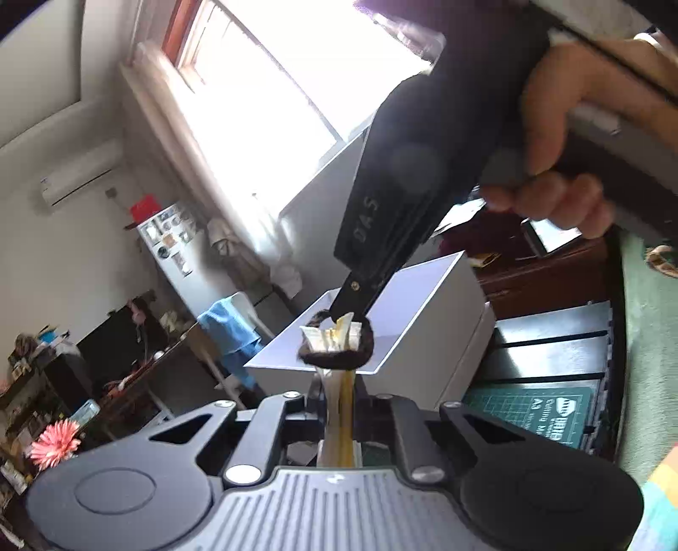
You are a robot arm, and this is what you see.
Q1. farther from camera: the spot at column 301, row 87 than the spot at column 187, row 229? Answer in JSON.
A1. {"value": false}

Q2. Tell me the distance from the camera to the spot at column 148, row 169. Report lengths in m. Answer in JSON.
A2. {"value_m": 1.73}

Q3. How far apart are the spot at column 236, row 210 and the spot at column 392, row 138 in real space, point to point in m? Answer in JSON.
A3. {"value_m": 1.49}

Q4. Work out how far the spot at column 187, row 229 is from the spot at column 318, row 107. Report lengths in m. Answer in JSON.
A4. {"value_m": 1.01}

